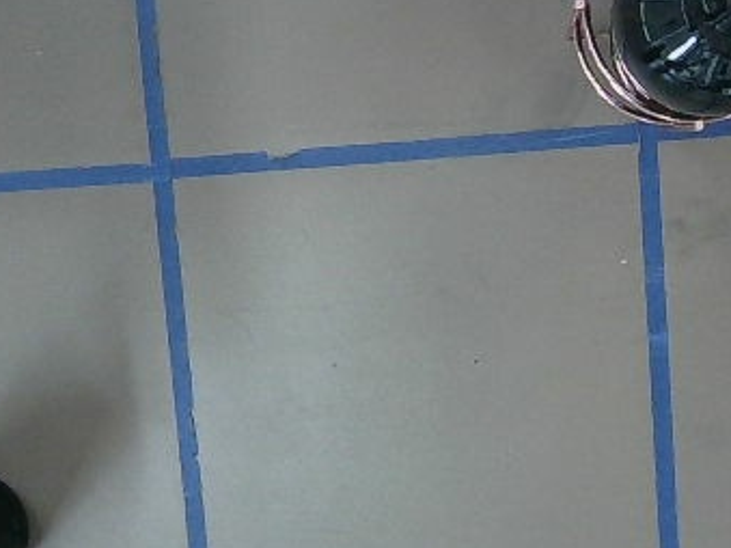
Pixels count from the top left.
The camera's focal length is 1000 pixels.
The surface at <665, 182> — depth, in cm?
47.5 cm
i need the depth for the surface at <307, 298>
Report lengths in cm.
51.5 cm
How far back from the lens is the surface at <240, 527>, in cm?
53.9 cm
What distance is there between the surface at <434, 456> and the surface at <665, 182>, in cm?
18.2 cm
